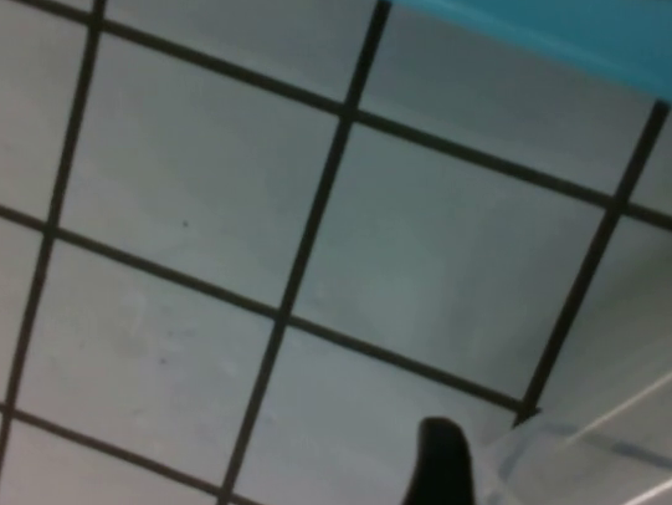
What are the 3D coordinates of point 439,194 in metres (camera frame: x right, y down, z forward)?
(0.022, -0.012, 0.157)

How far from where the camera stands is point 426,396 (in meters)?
0.17

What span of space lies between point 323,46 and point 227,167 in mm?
33

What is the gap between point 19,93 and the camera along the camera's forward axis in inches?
6.58

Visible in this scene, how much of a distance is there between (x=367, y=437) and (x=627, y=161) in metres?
0.08

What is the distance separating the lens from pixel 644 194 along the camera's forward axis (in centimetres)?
15.2

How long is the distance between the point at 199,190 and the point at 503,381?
0.259 feet

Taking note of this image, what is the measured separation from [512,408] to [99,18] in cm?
12.7

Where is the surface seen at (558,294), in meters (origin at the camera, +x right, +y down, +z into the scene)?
(0.047, 0.009, 0.157)

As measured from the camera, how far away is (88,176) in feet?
0.55

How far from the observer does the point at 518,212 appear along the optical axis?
0.15 meters

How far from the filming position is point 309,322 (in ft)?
0.55

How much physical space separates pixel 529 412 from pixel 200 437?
77 mm

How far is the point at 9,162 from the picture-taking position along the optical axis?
171 millimetres

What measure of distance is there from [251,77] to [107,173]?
39mm

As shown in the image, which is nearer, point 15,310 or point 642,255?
point 642,255

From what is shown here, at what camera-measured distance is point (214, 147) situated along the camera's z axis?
0.535 feet

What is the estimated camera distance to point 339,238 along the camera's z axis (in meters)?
0.16

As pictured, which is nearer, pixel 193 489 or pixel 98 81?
pixel 98 81

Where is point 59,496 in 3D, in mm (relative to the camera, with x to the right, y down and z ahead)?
(-71, 62, 193)
